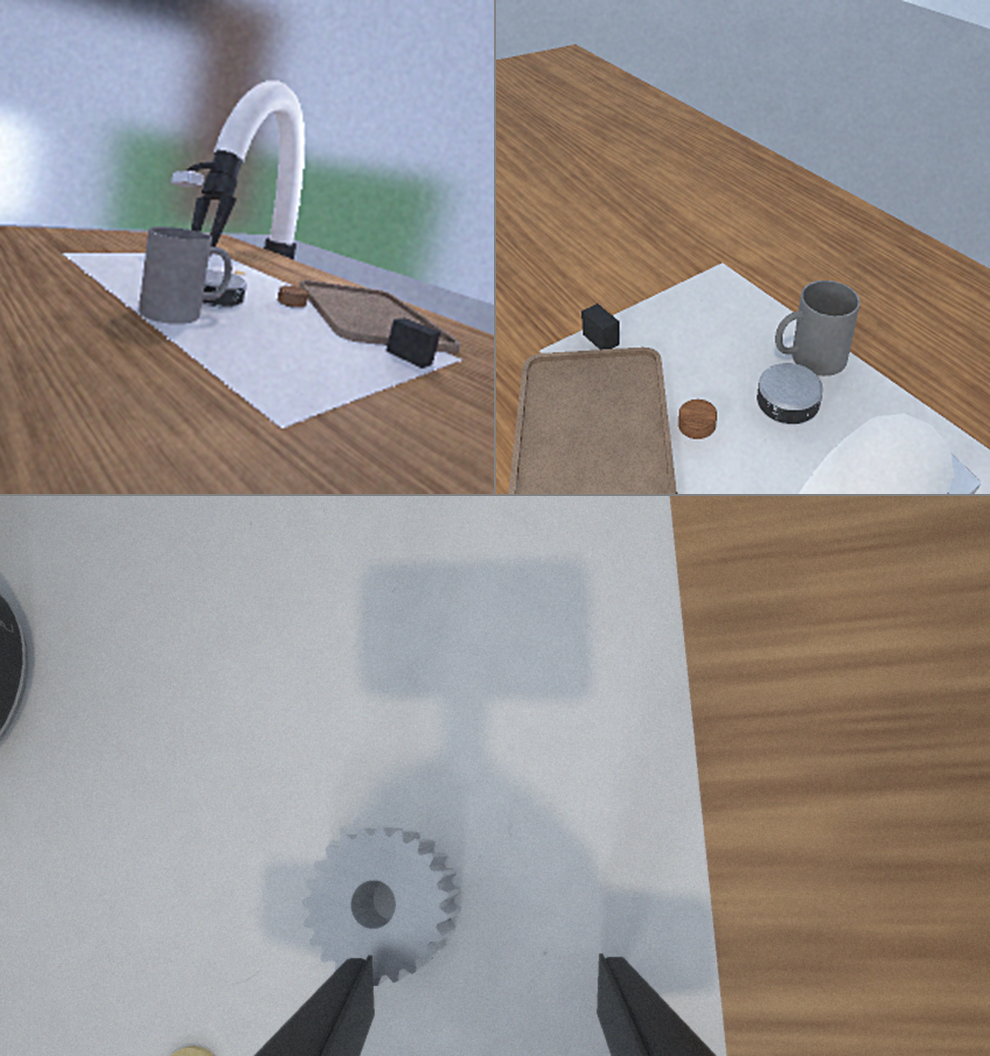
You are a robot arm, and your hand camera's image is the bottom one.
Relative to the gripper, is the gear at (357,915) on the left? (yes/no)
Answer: Yes
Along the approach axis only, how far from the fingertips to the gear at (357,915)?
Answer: 13 millimeters in the pointing direction.
